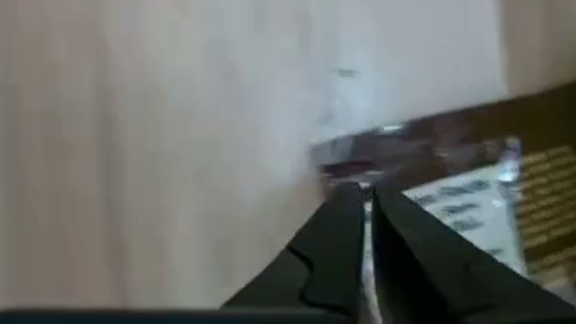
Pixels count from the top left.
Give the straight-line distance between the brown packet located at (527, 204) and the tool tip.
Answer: 50 millimetres.
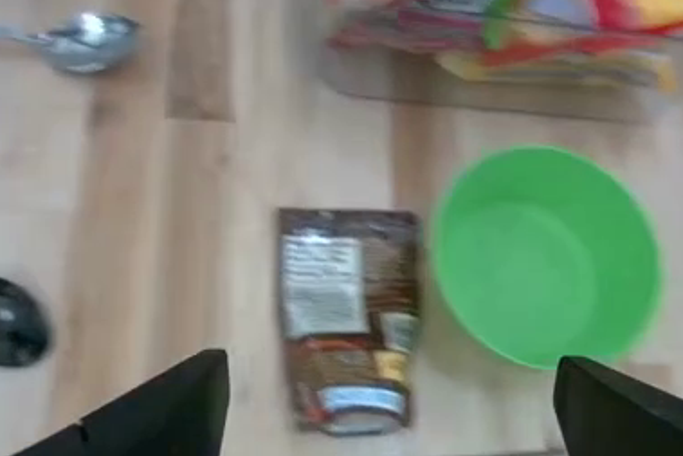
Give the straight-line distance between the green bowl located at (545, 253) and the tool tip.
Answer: 253 millimetres.
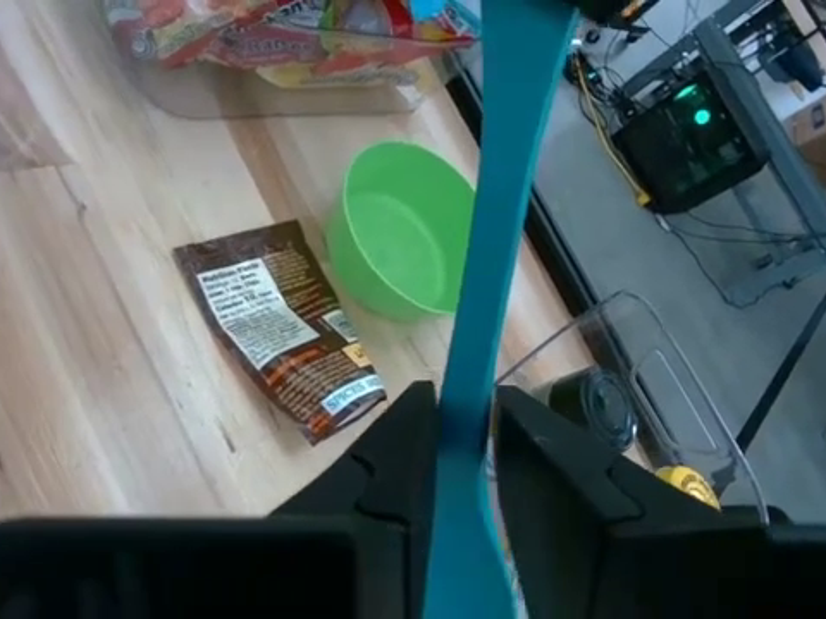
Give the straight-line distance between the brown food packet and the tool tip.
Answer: 204 millimetres.
